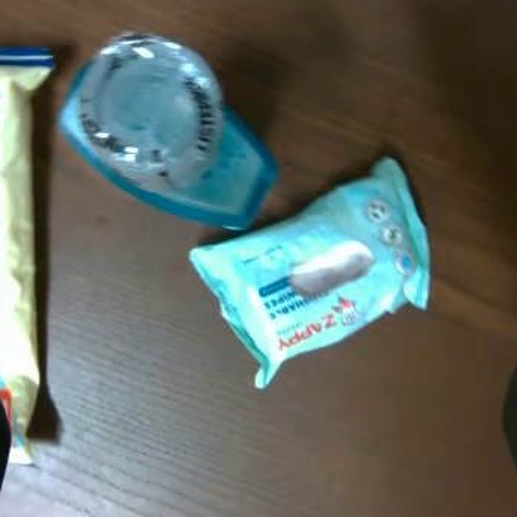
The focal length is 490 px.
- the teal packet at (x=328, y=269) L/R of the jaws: right
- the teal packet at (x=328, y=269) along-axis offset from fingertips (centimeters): 15.3
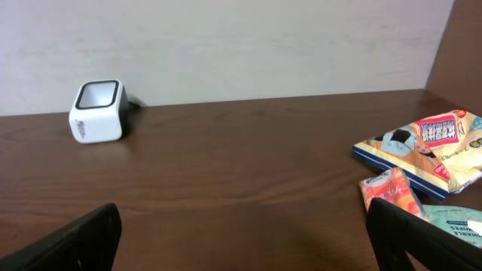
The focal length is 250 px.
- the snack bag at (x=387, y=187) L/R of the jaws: right
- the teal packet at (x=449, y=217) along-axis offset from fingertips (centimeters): 13.2
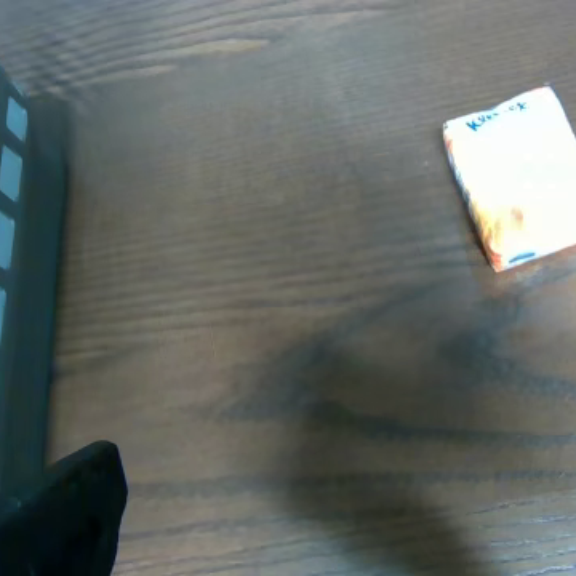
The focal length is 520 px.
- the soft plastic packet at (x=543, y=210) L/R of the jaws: right
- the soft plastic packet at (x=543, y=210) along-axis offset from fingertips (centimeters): 14.6
